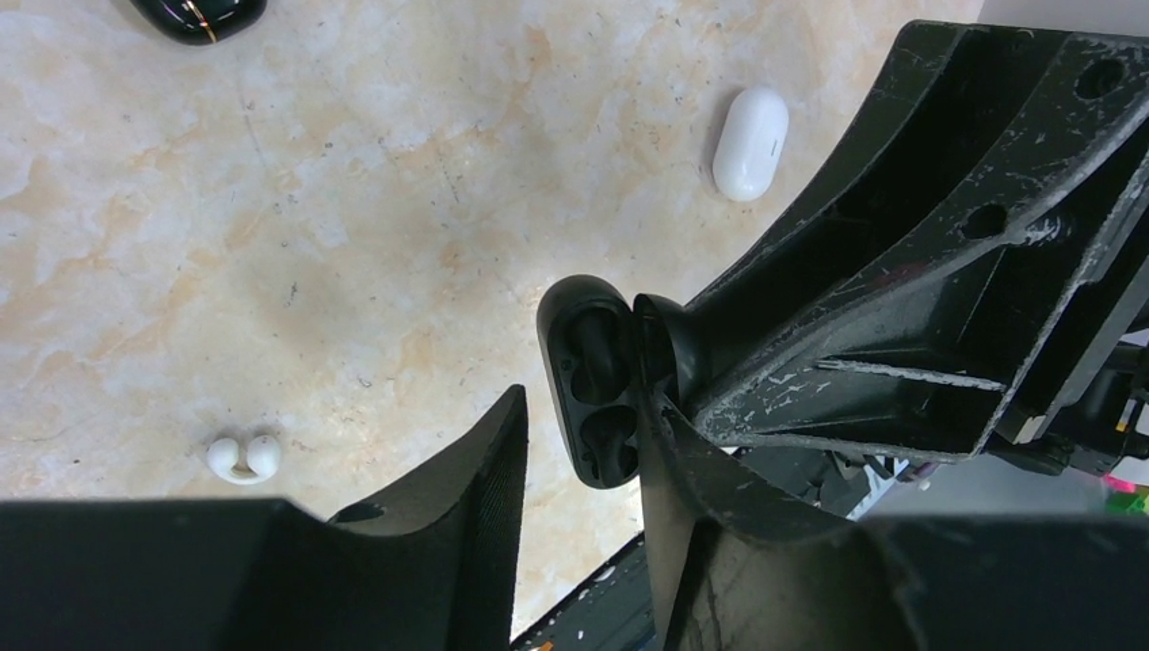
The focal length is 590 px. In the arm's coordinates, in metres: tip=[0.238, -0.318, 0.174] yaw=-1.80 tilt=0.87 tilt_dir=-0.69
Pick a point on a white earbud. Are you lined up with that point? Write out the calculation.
White earbud: pixel (264, 453)
Going straight down, the gripper lands at: (579, 399)
Offset right in the image ≈ -0.075 m
Offset up in the image ≈ -0.047 m
Image right, in the arm's axes = (cos(yaw), sin(yaw)) = (cos(-1.80), sin(-1.80)) = (-0.227, -0.974)
Image up, in the arm's axes = (-sin(yaw), cos(yaw)) = (0.974, -0.227)
Move = offset right · image right + offset up · image up = -0.075 · (-0.227, -0.974) + (-0.047) · (0.974, -0.227) = (-0.029, 0.084) m
Target = tip + move = (0.238, -0.318) + (-0.029, 0.084) = (0.209, -0.234) m
Distance to move = √((-0.029)² + 0.084²) = 0.089 m
Lined up (within 0.02 m)? 0.089 ≥ 0.02, so no
